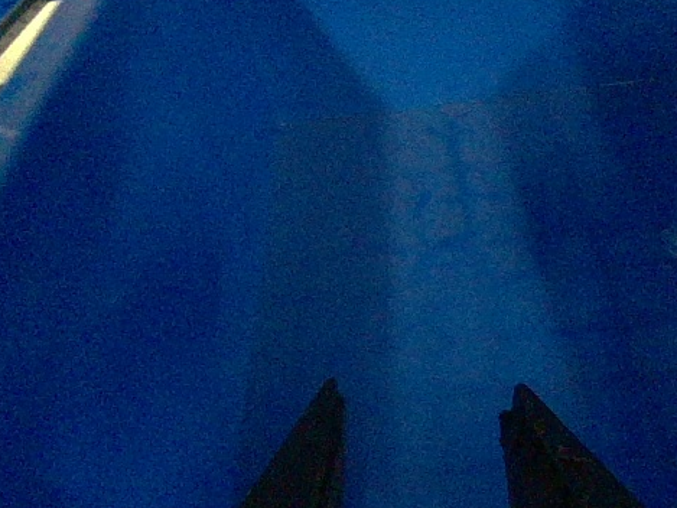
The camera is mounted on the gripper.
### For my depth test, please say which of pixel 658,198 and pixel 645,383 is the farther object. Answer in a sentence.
Measured from the camera, the farther of pixel 658,198 and pixel 645,383 is pixel 658,198.

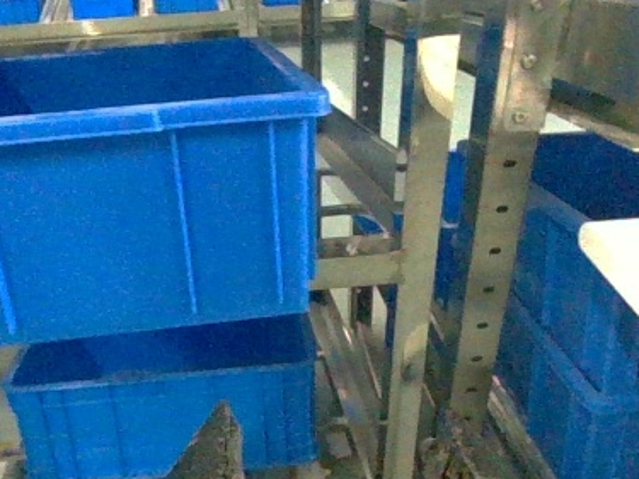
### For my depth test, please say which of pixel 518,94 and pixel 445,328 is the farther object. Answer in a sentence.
Measured from the camera, the farther of pixel 518,94 and pixel 445,328 is pixel 445,328.

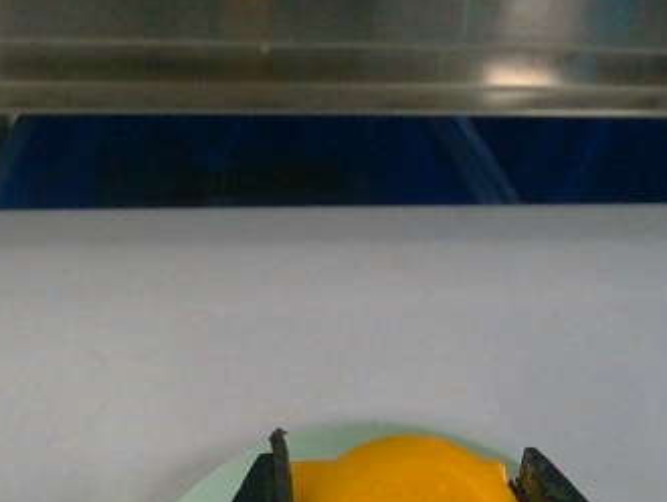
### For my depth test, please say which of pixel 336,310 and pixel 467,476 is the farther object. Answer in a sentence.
Measured from the camera, the farther of pixel 336,310 and pixel 467,476 is pixel 336,310.

